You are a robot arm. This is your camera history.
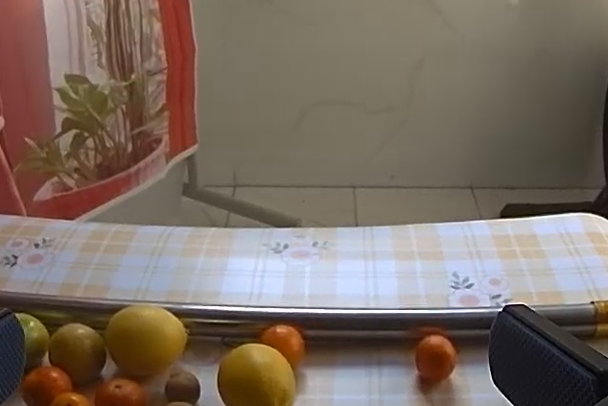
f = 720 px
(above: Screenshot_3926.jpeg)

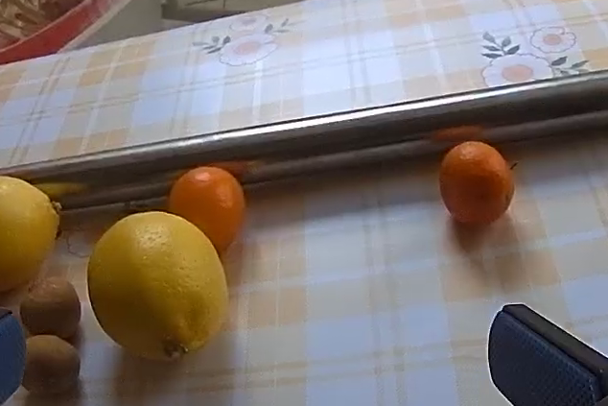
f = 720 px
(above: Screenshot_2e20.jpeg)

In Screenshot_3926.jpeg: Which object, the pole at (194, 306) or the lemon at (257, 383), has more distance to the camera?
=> pole
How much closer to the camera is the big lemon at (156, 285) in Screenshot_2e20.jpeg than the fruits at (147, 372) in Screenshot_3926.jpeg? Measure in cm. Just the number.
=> 27.3
